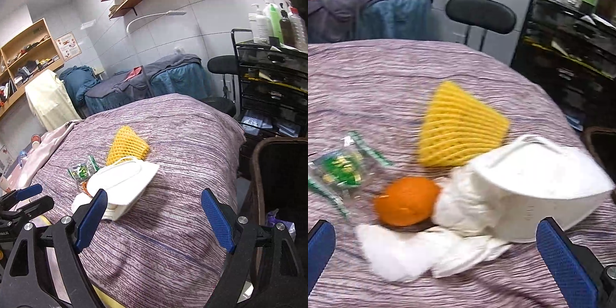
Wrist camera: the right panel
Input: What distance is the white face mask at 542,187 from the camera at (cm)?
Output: 17.1
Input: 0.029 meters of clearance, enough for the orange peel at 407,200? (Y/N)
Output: N.
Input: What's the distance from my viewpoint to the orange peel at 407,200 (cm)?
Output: 20.6
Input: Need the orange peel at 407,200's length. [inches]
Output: 2.3
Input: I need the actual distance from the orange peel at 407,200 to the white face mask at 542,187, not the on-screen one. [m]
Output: 0.108
